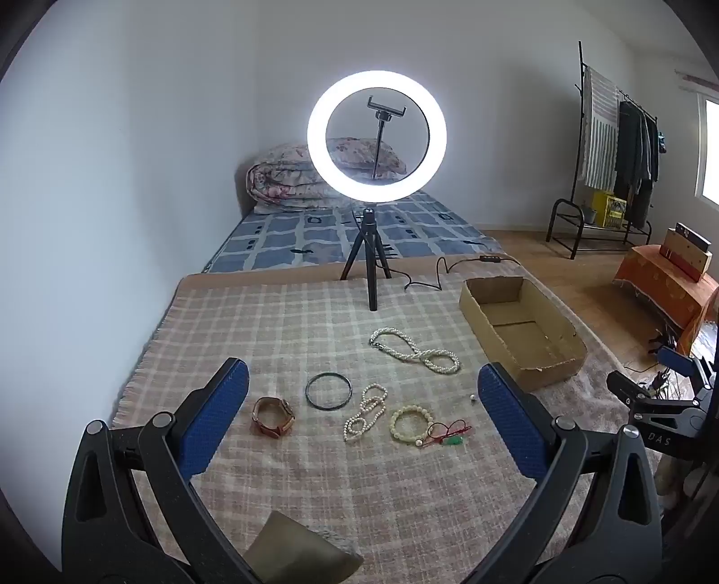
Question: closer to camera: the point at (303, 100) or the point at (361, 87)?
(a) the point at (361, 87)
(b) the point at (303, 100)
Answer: a

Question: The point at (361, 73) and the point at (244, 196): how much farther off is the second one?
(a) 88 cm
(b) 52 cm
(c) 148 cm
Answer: a

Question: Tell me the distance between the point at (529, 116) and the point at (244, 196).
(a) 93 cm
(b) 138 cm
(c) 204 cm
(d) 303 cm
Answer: c

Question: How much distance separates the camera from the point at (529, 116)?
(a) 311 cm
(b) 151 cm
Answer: b

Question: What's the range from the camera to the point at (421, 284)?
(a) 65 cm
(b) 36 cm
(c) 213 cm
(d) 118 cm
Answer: a

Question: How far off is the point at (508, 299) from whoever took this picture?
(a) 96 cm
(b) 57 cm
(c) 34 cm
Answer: b

